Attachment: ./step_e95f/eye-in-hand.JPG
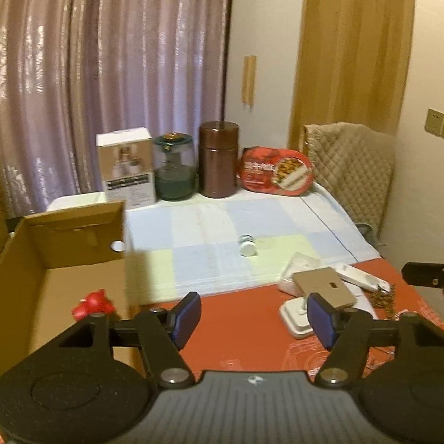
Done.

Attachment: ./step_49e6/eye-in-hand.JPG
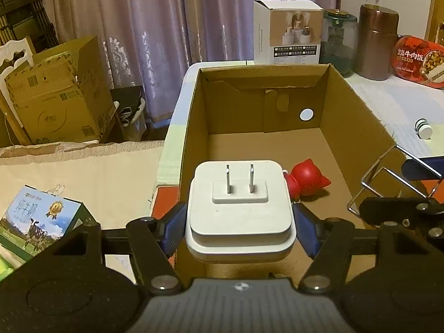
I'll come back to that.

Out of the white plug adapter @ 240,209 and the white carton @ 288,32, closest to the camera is the white plug adapter.
